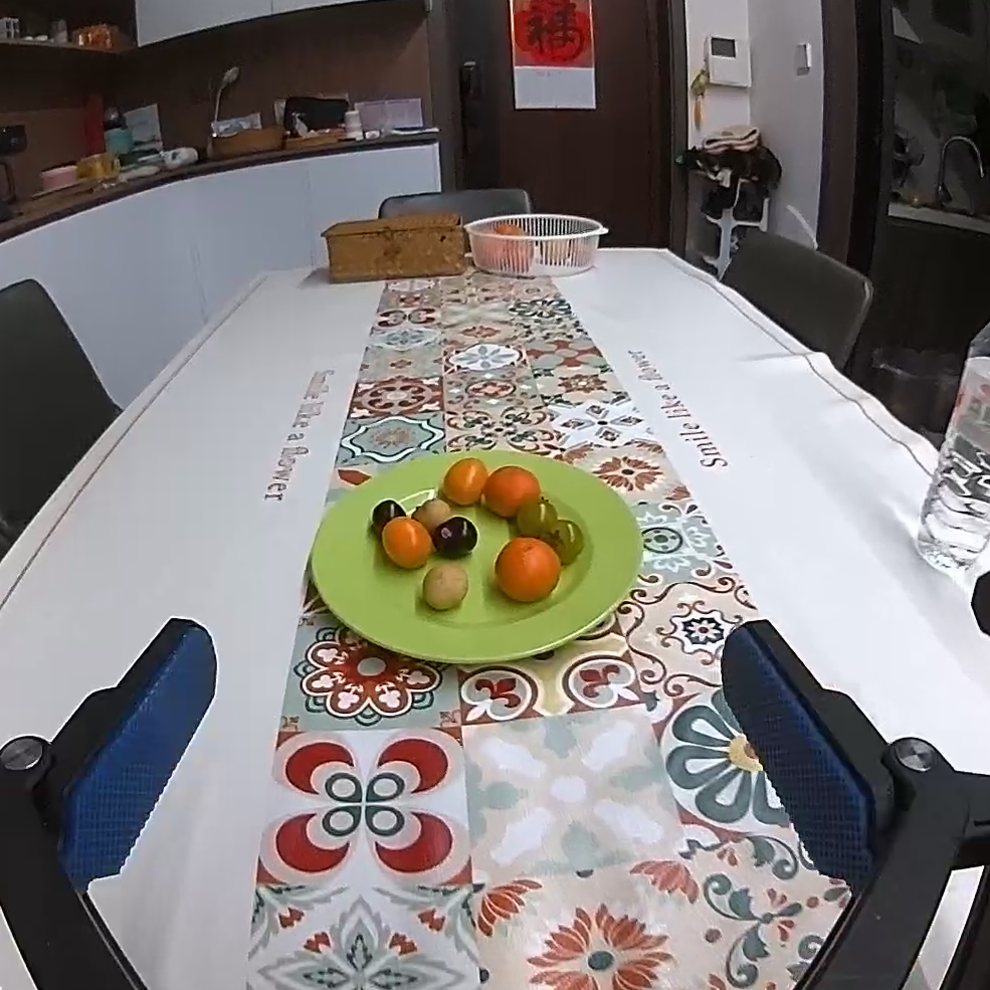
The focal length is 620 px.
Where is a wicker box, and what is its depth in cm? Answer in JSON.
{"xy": [416, 244], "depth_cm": 107.5}
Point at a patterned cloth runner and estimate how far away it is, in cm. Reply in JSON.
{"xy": [551, 861], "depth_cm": 22.9}
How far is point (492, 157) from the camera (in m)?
2.29
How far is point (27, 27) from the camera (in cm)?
122.0
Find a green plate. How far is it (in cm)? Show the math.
Position in the image: (361, 584)
Edges: (310, 562), (641, 553)
Apparent span = √((641 − 310)² + (562 − 553)²) = 331 px
True span ≈ 21.4 cm
Depth = focal length × true span / apparent span = 620 × 21.4 / 331 = 40.1 cm
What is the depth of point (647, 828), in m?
0.24
